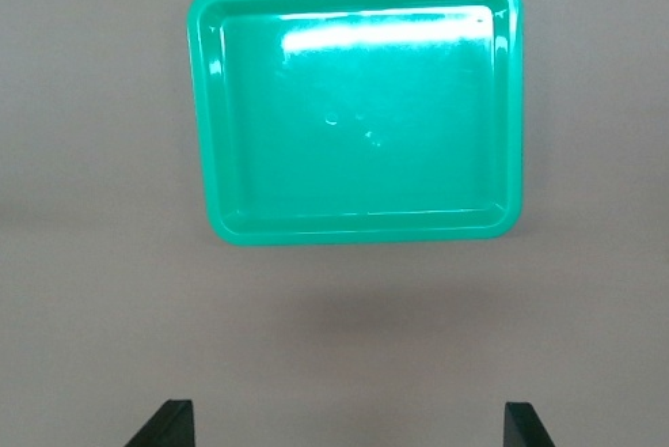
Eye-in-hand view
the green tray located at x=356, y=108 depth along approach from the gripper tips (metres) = 0.410
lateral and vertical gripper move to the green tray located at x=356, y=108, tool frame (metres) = left: 0.020 and up: 0.141
